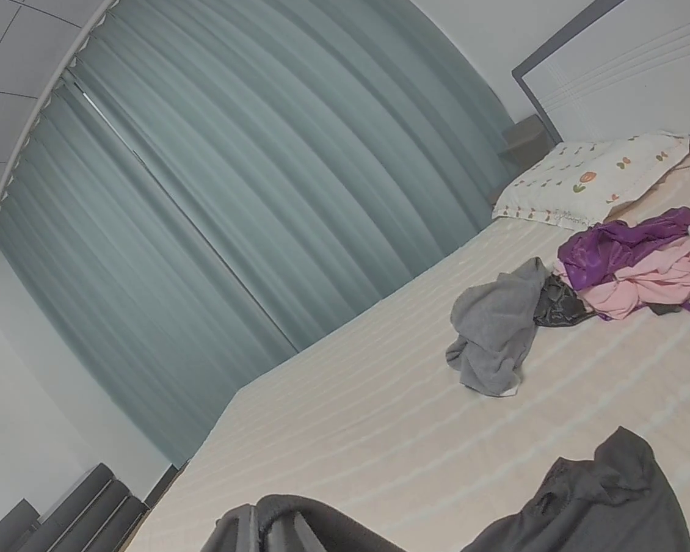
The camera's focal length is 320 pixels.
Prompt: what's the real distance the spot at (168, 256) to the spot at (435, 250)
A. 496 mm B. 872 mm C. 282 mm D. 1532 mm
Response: D

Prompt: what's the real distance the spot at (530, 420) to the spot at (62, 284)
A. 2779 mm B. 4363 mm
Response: A

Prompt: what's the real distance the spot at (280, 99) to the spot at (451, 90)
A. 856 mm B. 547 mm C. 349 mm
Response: A

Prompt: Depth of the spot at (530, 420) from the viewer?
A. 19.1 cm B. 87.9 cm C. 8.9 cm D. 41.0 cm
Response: D

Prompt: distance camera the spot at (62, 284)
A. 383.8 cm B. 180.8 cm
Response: B

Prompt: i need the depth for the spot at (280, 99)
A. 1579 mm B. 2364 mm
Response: A

